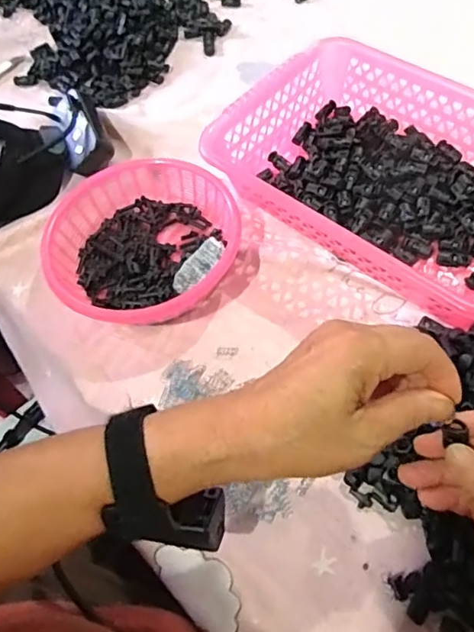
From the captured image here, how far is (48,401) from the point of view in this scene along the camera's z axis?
56.2cm

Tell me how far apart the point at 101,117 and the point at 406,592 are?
528mm

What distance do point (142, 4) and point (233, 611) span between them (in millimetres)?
680

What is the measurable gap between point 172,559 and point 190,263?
229mm

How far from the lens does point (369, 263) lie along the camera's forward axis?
451 millimetres

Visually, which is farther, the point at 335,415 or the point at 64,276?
the point at 64,276

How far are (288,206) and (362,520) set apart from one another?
255 millimetres

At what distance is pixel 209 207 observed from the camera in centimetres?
53.6

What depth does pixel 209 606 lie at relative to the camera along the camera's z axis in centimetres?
39.9

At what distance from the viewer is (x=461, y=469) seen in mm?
324

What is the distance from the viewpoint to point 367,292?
48.3cm

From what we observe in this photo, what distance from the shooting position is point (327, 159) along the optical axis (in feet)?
1.75

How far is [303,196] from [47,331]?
0.26 meters

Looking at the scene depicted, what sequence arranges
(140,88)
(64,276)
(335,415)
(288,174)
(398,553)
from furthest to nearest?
(140,88), (288,174), (64,276), (398,553), (335,415)

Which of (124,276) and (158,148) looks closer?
(124,276)

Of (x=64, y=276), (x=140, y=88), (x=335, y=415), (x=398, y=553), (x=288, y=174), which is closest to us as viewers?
(x=335, y=415)

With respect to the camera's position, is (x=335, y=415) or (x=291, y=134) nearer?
(x=335, y=415)

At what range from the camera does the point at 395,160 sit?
0.52 metres

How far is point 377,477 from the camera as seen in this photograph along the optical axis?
0.40 meters

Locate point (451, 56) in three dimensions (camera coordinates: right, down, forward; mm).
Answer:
(256, -311, 618)

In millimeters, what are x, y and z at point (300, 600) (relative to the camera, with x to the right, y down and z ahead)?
(42, 181, 384)

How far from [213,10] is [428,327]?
53.4cm

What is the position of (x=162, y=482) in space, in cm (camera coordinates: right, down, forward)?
(-3.7, 8.2, 29.6)
